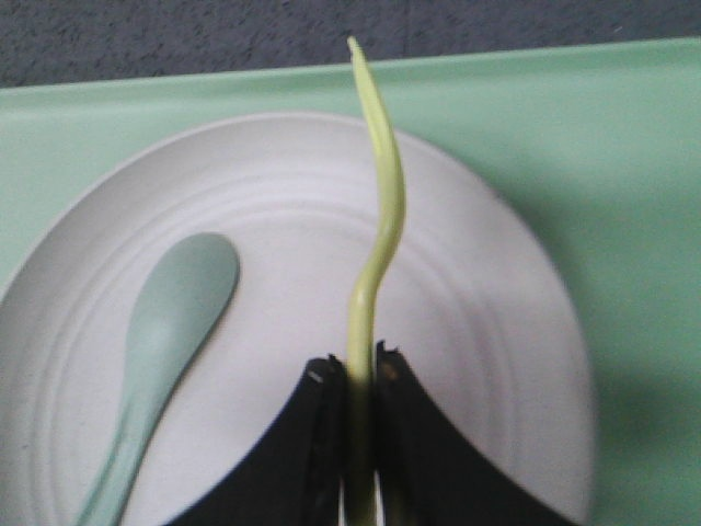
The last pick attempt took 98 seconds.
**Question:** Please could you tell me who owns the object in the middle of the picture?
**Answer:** I'm sorry, but I can't tell who owns it from the photo.

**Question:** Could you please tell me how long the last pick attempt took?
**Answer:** The last pick attempt took 98 seconds.

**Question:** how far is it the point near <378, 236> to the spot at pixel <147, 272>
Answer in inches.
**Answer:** ~5.3 inches

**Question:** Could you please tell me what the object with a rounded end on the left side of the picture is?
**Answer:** A pale green spoon

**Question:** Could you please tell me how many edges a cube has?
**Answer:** Twelve edges

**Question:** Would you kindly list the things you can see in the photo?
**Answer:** Plate, spoon, long yellow bean-like item, black gripper tips, green surface

